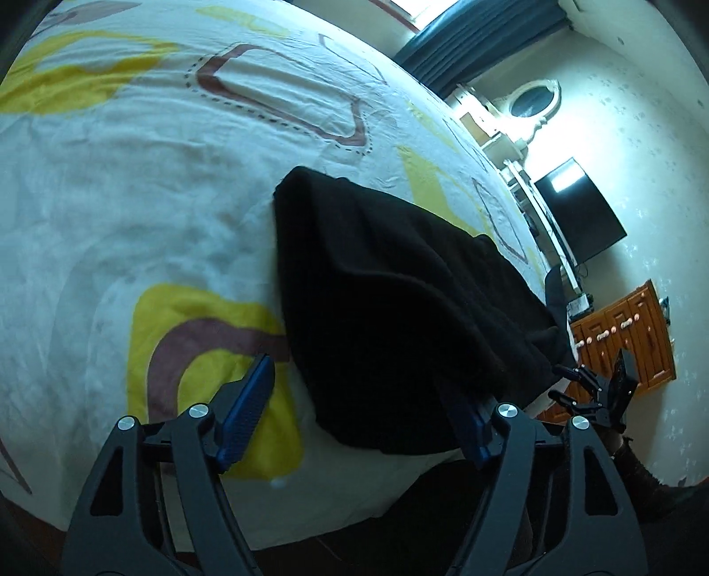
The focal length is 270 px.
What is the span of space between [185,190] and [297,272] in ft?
0.231

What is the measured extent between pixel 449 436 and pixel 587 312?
6.587 feet

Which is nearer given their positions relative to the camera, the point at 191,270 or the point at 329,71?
the point at 191,270

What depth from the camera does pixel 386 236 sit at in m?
0.143

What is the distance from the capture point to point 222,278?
4.13 inches

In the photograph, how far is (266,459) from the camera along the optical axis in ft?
0.277

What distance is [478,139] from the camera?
211.1 cm

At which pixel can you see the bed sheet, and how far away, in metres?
(132,177), 0.091 metres

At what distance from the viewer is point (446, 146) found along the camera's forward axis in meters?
0.547

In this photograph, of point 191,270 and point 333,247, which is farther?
point 333,247

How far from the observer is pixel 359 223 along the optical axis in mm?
143

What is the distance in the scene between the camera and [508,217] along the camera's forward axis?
64.9cm

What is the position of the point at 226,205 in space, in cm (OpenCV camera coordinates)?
(-6.3, -4.1, 12.1)

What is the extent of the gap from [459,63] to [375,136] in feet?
10.393

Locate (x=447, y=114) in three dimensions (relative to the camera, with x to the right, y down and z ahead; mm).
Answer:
(439, -806, 1038)

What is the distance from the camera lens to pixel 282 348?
110mm

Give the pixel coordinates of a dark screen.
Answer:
(581,212)

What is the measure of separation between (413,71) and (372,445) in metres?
3.259

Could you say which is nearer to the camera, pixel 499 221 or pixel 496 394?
pixel 496 394

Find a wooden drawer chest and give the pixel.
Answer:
(629,336)
